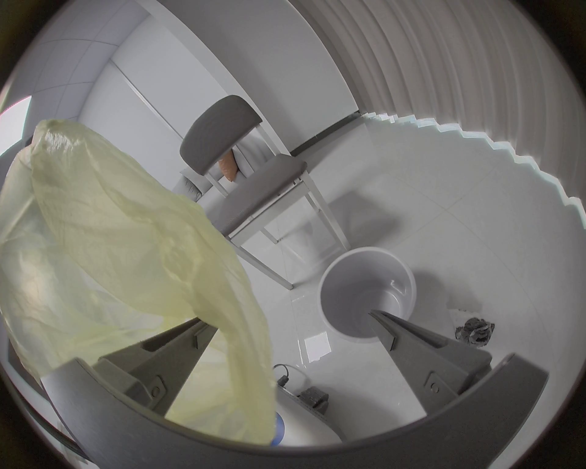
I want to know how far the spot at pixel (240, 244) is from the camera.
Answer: 528 mm
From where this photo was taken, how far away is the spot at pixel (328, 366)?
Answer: 434 mm
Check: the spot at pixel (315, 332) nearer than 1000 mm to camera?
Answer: Yes
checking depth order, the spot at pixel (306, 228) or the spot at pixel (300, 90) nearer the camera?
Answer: The spot at pixel (306, 228)
